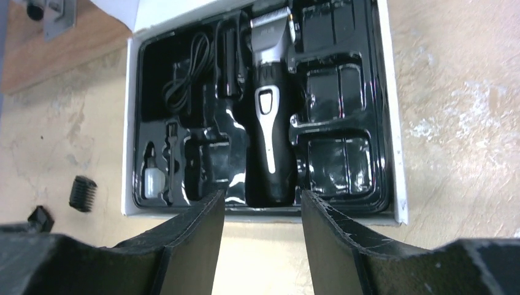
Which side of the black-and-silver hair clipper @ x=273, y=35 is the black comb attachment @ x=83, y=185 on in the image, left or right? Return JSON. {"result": "left"}
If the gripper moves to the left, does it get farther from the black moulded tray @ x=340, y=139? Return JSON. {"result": true}
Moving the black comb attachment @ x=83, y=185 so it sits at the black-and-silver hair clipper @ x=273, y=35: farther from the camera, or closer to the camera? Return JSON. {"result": "closer"}
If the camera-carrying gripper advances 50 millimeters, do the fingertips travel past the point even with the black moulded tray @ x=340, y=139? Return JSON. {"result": false}
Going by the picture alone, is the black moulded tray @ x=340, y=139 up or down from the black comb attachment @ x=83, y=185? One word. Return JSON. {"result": "up"}
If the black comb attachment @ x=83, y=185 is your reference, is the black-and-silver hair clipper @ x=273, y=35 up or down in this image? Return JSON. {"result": "up"}
